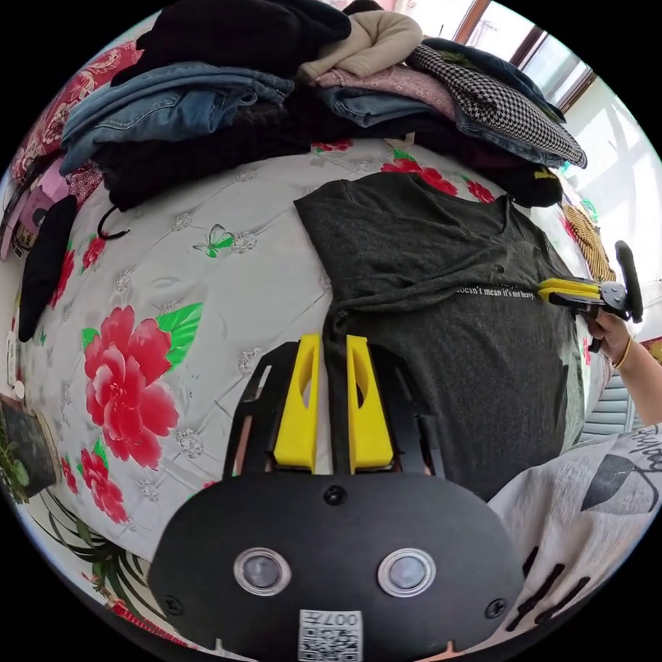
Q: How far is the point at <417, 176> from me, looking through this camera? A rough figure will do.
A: 27 cm
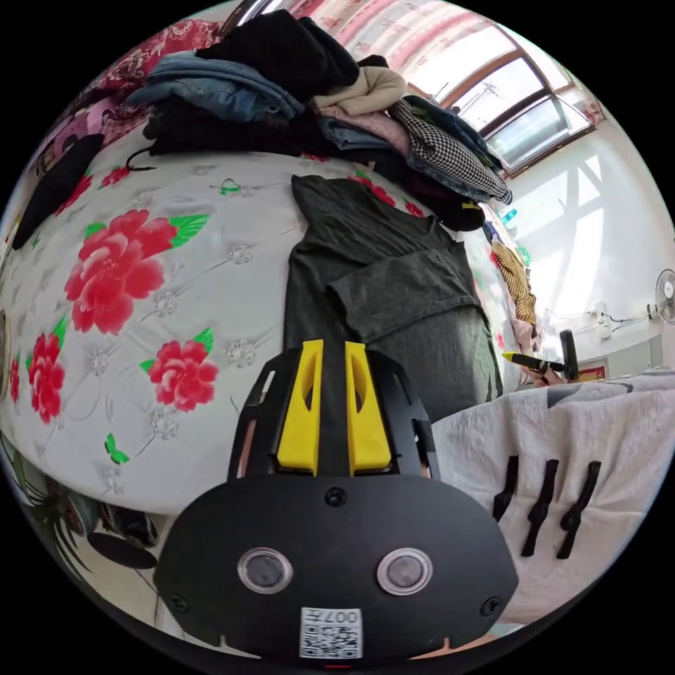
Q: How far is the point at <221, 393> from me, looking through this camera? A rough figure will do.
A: 20 cm
